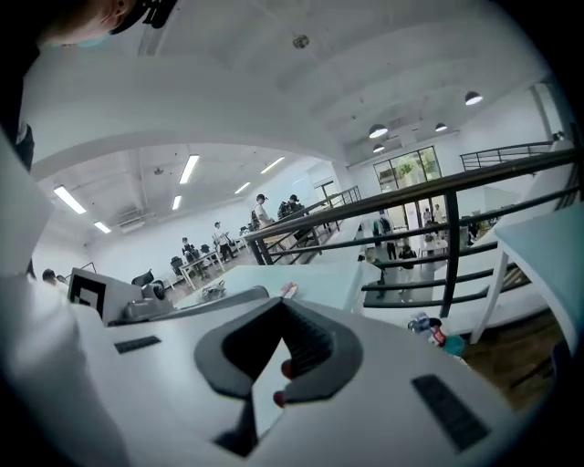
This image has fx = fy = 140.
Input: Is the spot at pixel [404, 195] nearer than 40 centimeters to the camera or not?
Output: No.
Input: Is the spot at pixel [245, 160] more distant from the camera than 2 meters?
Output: Yes.
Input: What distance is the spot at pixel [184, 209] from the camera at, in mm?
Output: 5491 millimeters.
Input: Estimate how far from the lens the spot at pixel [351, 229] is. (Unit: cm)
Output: 348.6 centimeters.
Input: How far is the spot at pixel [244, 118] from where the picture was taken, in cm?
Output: 143.9 centimeters.
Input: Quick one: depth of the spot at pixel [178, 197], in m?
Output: 3.718 meters.
